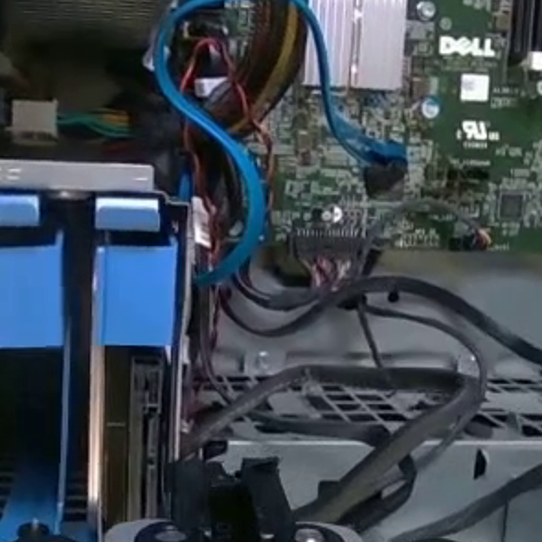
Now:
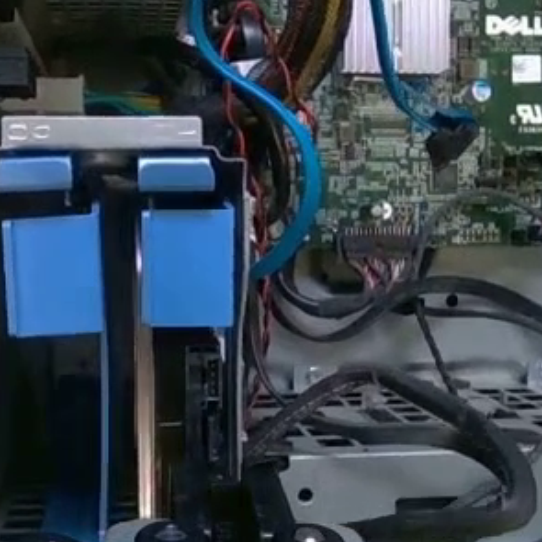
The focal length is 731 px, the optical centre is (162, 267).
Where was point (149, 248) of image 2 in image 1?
[103, 279]
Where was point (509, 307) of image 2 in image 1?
[444, 306]
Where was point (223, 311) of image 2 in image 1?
[163, 335]
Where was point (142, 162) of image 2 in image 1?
[99, 203]
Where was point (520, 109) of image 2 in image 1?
[466, 125]
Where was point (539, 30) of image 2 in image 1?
[488, 51]
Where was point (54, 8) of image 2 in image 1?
[33, 24]
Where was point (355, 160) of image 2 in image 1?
[311, 166]
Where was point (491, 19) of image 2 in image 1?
[445, 39]
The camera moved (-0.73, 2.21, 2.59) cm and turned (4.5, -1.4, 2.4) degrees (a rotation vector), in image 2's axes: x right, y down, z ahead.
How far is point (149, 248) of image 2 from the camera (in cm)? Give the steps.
Match in image 1: (103, 279)
Lens distortion: small
Corrected for the turn = (103, 279) rotated by (-4.5, 1.4, -2.4) degrees = (122, 339)
Shift in y = 339 - 248 = 91 px
Pixels from centre = 339 - 267 = 72 px
Depth = (focal length * move down - pixels from centre * move ahead) / shift = (731 * 2.21 - 72 * 2.59) / 91 = (1615.51 - 186.48) / 91 = 1429.03 / 91 = 15.7 cm
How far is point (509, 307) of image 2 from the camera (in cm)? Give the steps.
Match in image 1: (444, 306)
Lens distortion: small
Corrected for the turn = (444, 306) rotated by (-4.5, 1.4, -2.4) degrees = (469, 352)
Shift in y = 352 - 307 = 45 px
Pixels from centre = 352 - 267 = 85 px
Depth = (focal length * move down - pixels from centre * move ahead) / shift = (731 * 2.21 - 85 * 2.59) / 45 = (1615.51 - 220.15) / 45 = 1395.36 / 45 = 31.0 cm
